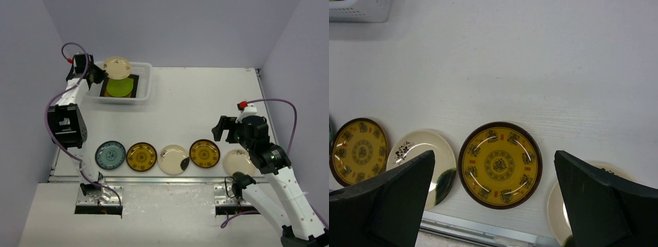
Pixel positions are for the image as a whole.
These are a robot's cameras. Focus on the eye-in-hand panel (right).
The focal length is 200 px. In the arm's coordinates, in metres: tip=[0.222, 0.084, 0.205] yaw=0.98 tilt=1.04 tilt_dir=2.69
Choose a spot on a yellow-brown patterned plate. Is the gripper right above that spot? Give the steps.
Yellow-brown patterned plate: pixel (499, 164)
Spot straight below the gripper: (524, 159)
Error right in the image ≈ -0.044 m
Error up in the image ≈ -0.009 m
Image right, in the arm's axes = (cos(yaw), sin(yaw)) = (cos(0.98), sin(0.98)) = (0.557, 0.830)
Image up, in the arm's axes = (-sin(yaw), cos(yaw)) = (-0.830, 0.557)
Move = error right · image right + error up · image up = -0.044 · (0.557, 0.830) + (-0.009) · (-0.830, 0.557) = (-0.017, -0.042) m
New position = tip + move = (0.222, 0.084) + (-0.017, -0.042) = (0.205, 0.042) m
Distance to move = √((-0.017)² + (-0.042)²) = 0.045 m
Lined up (within 0.02 m)? 0.045 ≥ 0.02, so no
